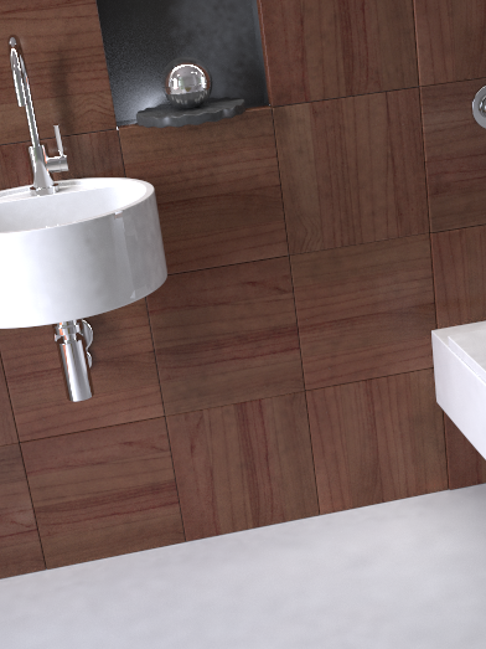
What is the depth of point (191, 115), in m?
2.219
